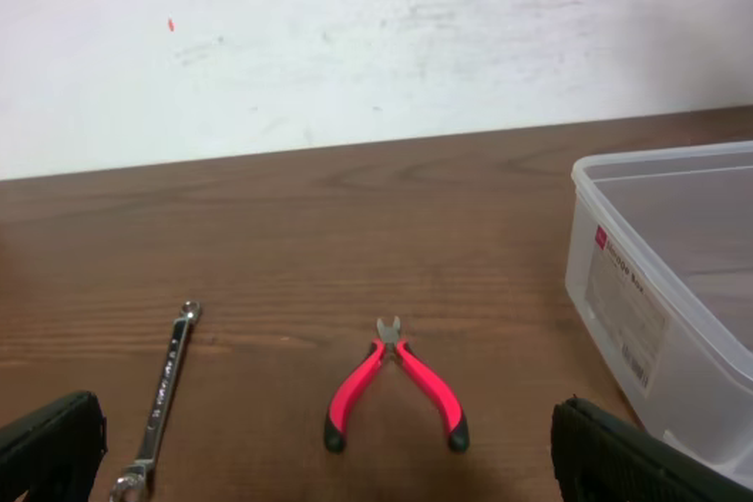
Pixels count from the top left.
Reading the picture like a line of English text, which of the silver wrench at (131, 491) or the red pliers at (387, 346) would you reach first?
A) the silver wrench
B) the red pliers

A

Within the frame, could more equal-width items be lined up side by side to the left of the container at (675, 243) than to its right?
A) no
B) yes

B

From the camera's view, which of left or right makes the statement 'the silver wrench at (131, 491) lies to the ___ of the red pliers at (387, 346)' untrue?
A) right
B) left

A

